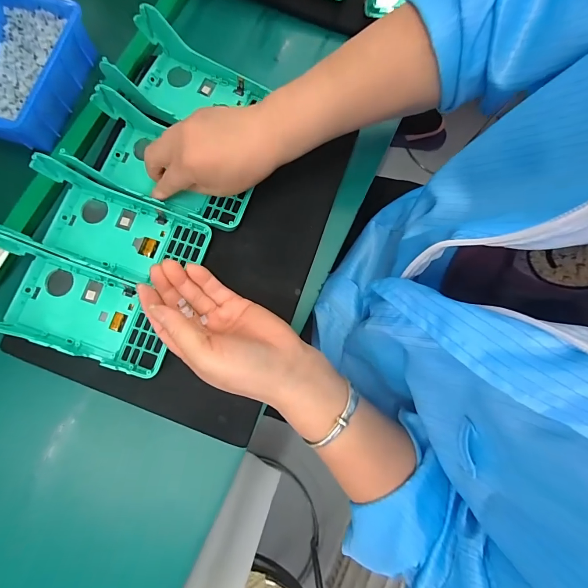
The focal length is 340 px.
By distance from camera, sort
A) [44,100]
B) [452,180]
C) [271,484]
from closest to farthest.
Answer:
[452,180], [44,100], [271,484]

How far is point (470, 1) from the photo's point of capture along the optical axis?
0.744 ft

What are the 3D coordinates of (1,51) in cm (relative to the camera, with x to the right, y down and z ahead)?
(-30.5, -25.2, 31.4)

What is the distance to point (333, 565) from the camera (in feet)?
3.105

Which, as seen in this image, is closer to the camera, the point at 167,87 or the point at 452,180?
the point at 452,180

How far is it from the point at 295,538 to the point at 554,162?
1.105m

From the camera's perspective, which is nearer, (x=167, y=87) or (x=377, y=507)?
(x=377, y=507)

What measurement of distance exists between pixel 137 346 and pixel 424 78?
0.327 meters

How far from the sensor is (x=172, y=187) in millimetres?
293

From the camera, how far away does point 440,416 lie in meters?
0.246

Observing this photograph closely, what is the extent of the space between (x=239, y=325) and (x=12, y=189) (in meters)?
0.275

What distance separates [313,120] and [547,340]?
211 mm

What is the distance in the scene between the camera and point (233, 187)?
288mm

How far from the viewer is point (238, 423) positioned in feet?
1.032

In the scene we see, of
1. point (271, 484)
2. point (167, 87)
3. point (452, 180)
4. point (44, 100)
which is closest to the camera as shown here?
point (452, 180)

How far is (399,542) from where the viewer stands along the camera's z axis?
0.259 meters

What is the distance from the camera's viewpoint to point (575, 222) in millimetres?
134

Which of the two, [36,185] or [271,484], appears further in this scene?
[271,484]

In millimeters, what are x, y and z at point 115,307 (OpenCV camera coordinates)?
(-170, 12, 311)

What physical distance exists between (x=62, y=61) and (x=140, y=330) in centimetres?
27.6

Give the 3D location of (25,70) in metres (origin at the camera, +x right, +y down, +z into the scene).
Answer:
(-0.270, -0.224, 0.305)

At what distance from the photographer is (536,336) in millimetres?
157

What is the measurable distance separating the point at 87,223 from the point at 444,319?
0.325 m
